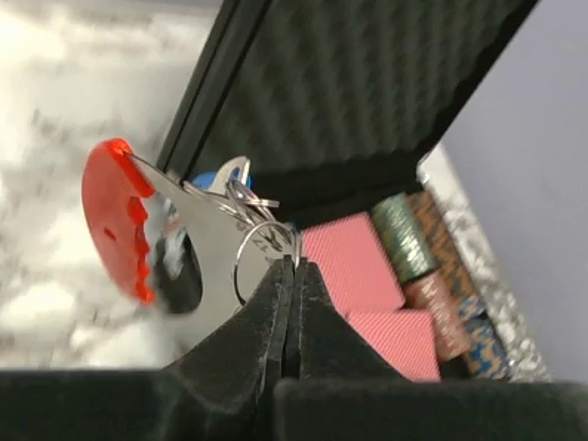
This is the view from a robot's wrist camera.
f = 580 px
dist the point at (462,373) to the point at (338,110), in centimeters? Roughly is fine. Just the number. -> 25
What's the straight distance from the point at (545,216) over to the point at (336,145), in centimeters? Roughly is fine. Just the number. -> 34
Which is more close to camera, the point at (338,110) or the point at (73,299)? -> point at (73,299)
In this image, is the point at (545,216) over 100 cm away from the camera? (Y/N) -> N
